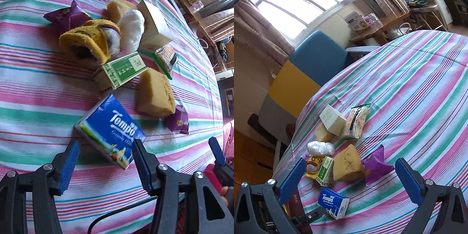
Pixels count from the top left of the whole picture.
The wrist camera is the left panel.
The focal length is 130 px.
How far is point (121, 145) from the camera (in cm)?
13.4
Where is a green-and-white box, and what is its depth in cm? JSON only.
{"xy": [122, 71], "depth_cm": 15.0}
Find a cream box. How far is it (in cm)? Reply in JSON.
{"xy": [154, 23], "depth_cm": 18.4}
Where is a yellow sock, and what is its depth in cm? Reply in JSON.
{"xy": [87, 41], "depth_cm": 11.9}
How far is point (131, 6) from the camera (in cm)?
18.7
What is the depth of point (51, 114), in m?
0.131
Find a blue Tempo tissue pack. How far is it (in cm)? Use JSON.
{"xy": [113, 128], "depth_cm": 13.3}
